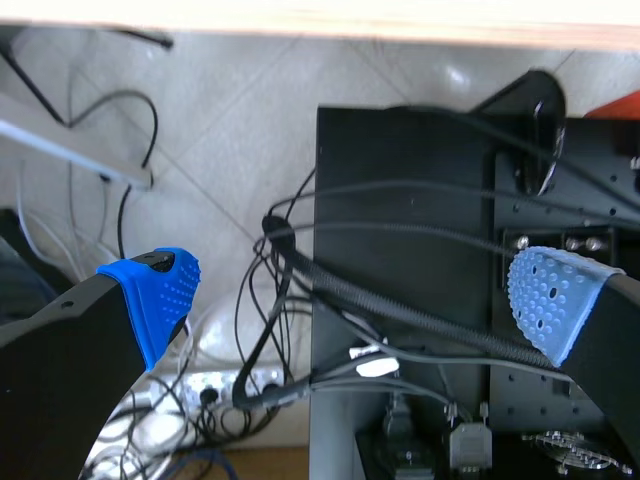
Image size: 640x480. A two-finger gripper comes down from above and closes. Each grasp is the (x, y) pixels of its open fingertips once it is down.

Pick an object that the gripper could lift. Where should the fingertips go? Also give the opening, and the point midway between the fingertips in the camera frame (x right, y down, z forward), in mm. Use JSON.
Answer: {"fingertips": [[342, 240], [343, 208]], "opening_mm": 28, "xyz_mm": [18, -22, 357]}

